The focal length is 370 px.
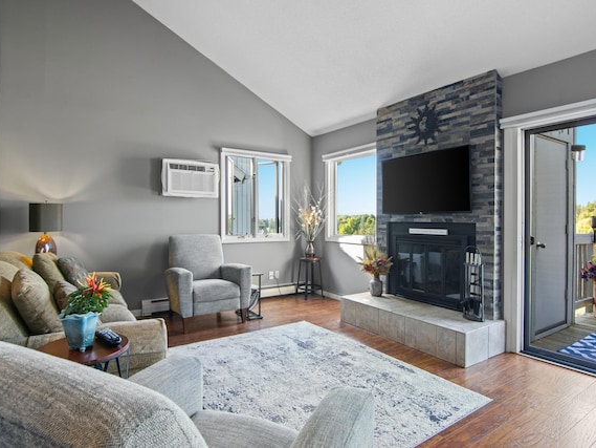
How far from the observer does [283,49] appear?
4.27m

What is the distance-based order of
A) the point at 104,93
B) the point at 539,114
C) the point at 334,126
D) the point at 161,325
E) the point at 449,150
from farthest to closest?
the point at 334,126 → the point at 104,93 → the point at 449,150 → the point at 539,114 → the point at 161,325

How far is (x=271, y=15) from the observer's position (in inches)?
151

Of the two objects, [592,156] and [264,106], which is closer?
[592,156]

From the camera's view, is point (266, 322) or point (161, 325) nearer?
point (161, 325)

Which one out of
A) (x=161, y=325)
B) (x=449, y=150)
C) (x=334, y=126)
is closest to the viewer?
(x=161, y=325)

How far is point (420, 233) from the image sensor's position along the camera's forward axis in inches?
157

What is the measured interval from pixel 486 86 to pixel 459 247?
1.50 meters

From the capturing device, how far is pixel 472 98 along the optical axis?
3.48 metres

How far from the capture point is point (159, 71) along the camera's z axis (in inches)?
182

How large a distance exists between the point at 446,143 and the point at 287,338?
2.50 m

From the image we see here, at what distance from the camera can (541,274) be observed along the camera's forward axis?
3.52 meters

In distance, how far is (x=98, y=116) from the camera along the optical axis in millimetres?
4286

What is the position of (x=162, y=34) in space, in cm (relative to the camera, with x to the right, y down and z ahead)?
(-167, -235, 466)

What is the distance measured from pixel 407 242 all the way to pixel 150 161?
3208mm

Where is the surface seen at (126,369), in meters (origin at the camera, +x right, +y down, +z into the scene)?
(-0.90, 0.76, 1.98)

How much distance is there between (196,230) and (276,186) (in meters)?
1.42

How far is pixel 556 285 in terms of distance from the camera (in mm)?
3635

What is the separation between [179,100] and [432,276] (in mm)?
3692

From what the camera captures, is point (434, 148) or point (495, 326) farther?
point (434, 148)

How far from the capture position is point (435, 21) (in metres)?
3.14

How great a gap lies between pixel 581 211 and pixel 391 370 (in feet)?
7.40

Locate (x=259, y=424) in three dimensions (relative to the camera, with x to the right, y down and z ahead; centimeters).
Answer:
(-14, 71, 133)
